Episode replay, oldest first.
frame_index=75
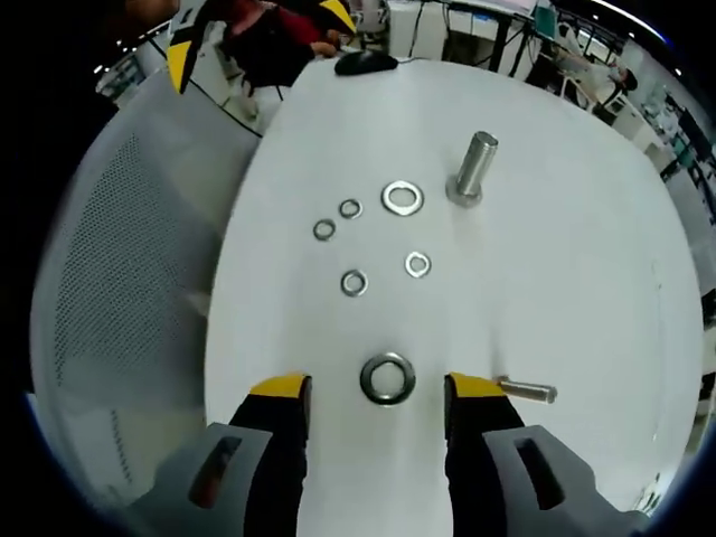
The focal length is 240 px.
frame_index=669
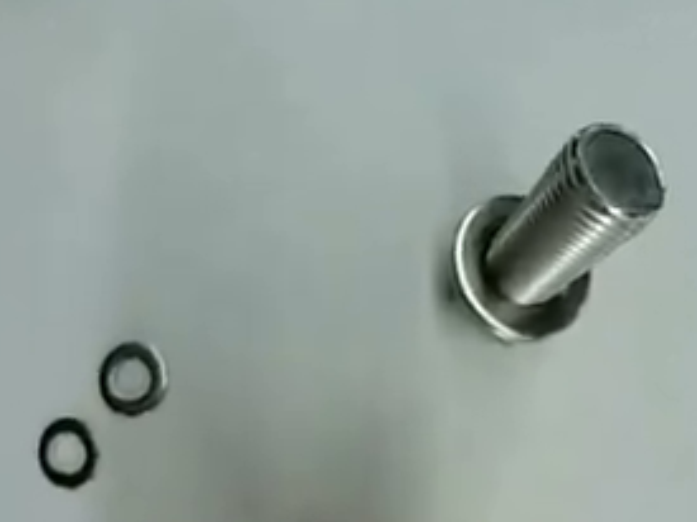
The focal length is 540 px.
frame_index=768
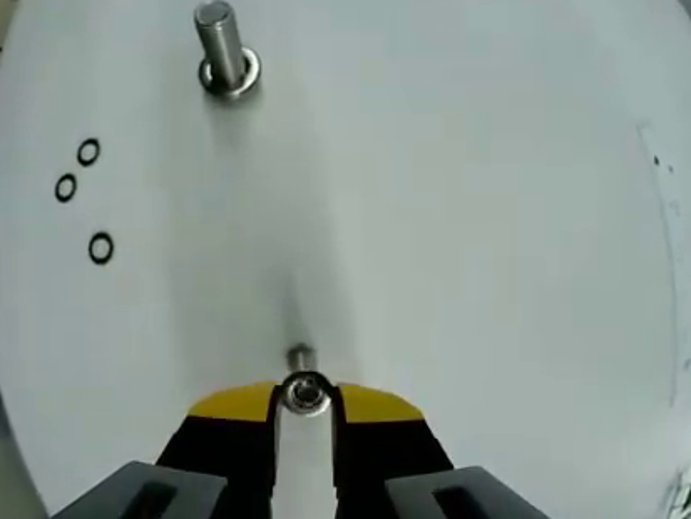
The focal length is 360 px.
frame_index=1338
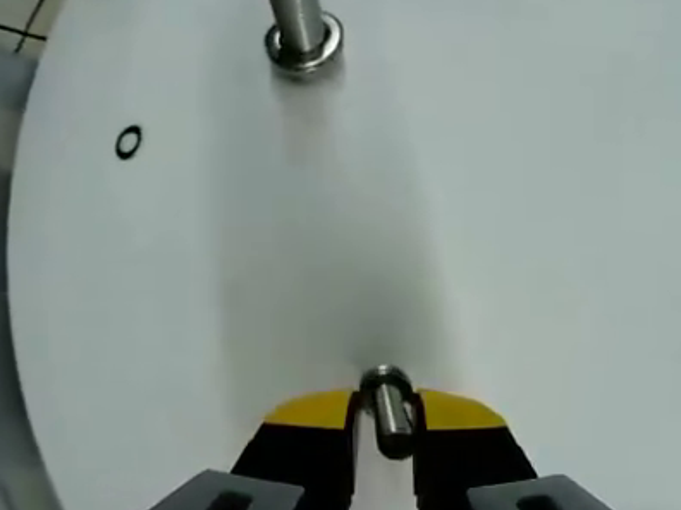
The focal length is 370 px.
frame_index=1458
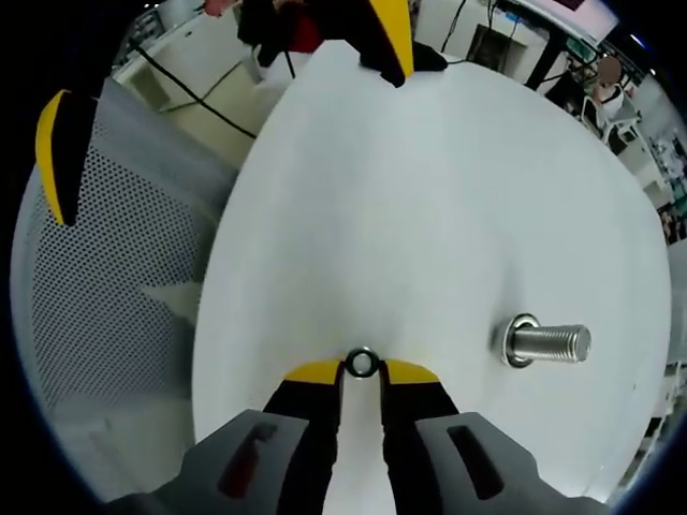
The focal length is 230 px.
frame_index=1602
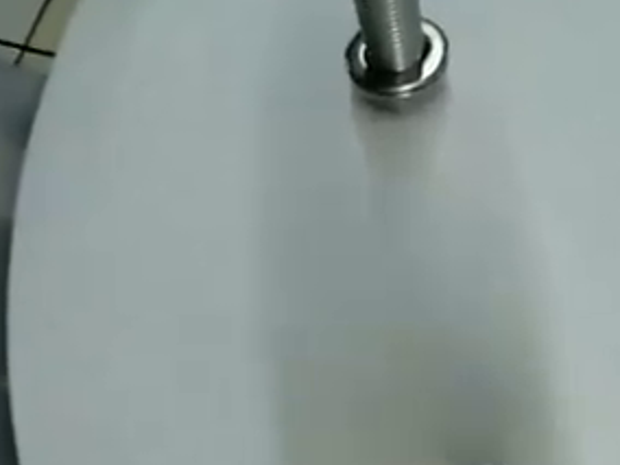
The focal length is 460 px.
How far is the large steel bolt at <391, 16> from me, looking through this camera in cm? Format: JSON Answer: {"result_cm": 12.4}
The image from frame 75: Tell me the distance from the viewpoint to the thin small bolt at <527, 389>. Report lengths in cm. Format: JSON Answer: {"result_cm": 9.8}
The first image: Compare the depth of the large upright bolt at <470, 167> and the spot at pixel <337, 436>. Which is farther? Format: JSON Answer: {"result": "large upright bolt at <470, 167>"}
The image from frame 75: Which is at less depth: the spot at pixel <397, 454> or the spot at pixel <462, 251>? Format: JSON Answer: {"result": "spot at pixel <397, 454>"}
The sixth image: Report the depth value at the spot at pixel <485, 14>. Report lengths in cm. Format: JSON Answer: {"result_cm": 16.8}
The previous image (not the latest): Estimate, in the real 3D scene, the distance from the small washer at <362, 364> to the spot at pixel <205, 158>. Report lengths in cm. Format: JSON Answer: {"result_cm": 17.8}
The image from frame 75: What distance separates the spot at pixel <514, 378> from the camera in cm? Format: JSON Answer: {"result_cm": 13.2}
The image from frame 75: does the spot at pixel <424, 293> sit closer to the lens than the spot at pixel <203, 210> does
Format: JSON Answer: {"result": true}
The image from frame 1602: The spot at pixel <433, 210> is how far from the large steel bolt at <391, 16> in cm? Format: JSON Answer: {"result_cm": 6.4}
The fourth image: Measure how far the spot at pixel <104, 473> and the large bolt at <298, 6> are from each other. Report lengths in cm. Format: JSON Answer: {"result_cm": 23.6}
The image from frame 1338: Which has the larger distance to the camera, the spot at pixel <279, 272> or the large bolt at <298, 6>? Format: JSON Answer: {"result": "spot at pixel <279, 272>"}
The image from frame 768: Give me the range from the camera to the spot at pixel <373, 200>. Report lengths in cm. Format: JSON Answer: {"result_cm": 19.0}
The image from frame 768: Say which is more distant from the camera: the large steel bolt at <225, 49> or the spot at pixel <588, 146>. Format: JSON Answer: {"result": "spot at pixel <588, 146>"}
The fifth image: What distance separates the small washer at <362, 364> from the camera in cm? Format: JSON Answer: {"result_cm": 11.9}
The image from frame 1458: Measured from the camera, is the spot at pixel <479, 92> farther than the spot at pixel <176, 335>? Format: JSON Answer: {"result": true}
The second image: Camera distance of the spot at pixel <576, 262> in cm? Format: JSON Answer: {"result_cm": 9.4}
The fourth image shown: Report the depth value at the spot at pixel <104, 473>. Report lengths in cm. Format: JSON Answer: {"result_cm": 13.7}
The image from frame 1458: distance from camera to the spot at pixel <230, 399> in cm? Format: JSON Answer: {"result_cm": 11.4}
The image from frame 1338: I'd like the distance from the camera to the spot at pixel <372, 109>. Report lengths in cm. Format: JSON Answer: {"result_cm": 15.0}
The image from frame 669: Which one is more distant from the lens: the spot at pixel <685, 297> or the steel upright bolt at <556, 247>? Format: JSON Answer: {"result": "spot at pixel <685, 297>"}
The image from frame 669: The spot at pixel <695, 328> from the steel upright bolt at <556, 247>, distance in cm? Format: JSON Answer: {"result_cm": 8.4}
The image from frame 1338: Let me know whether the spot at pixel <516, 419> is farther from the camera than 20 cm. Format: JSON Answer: {"result": false}
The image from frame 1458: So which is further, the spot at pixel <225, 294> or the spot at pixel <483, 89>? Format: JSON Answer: {"result": "spot at pixel <483, 89>"}
